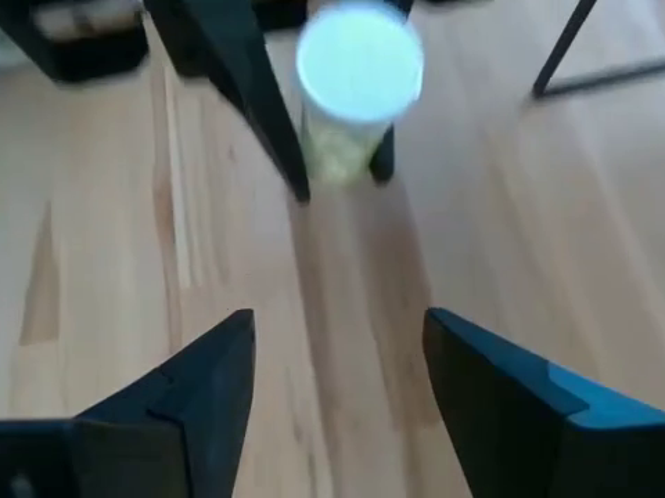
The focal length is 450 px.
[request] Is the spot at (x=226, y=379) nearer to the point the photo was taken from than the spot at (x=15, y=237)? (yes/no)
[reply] yes
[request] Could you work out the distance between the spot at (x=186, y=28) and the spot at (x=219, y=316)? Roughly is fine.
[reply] Estimated: 9 inches.
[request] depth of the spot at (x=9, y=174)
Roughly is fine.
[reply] Around 14 inches.
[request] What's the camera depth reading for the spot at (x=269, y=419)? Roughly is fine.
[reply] It's roughly 11 inches from the lens.
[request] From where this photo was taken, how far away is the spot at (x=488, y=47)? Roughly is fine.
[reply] I'd say 14 inches.
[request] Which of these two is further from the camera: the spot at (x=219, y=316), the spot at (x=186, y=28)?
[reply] The spot at (x=219, y=316) is farther.
